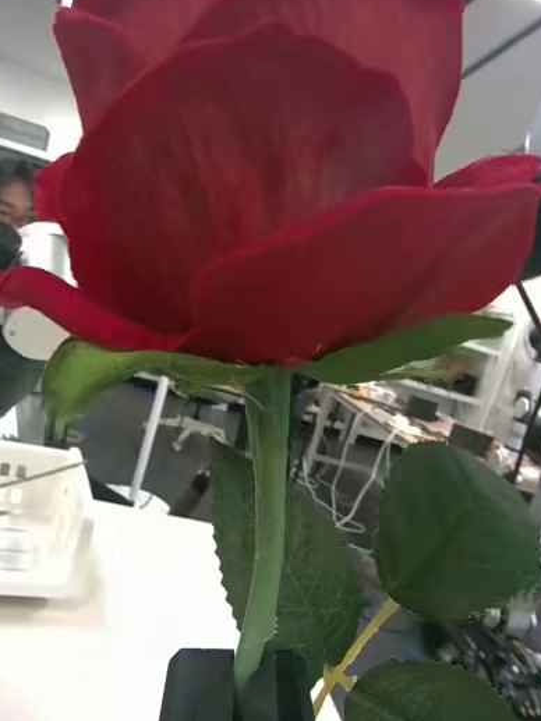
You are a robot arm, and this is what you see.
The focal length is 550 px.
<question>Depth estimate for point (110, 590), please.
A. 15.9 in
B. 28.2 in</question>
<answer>B</answer>
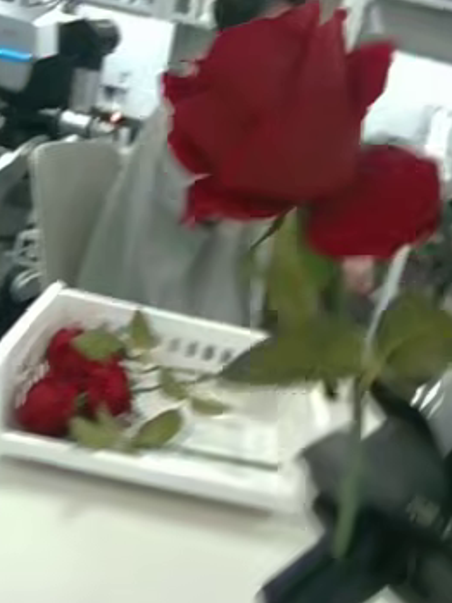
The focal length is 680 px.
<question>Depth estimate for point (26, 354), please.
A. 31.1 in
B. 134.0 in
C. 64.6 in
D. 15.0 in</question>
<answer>A</answer>
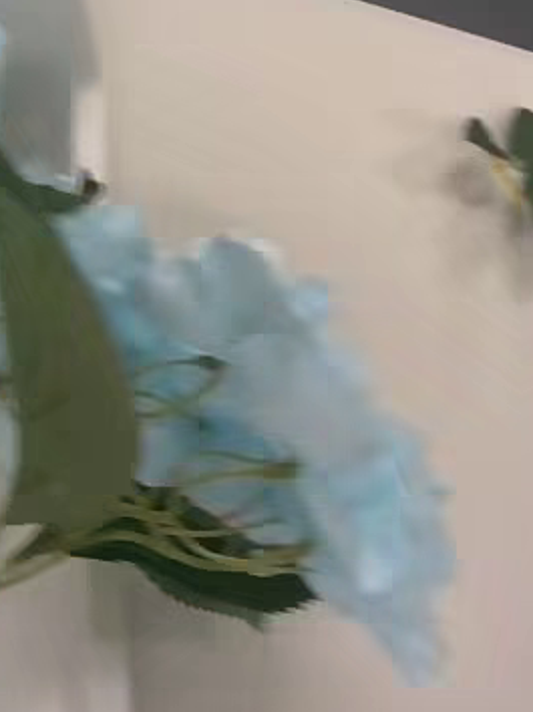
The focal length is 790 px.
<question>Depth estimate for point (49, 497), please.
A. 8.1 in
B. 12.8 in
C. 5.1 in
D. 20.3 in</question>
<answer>A</answer>
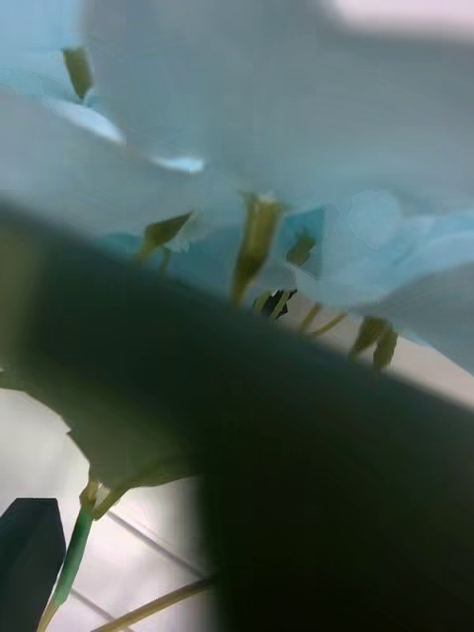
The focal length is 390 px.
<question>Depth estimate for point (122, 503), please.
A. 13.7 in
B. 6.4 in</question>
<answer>B</answer>
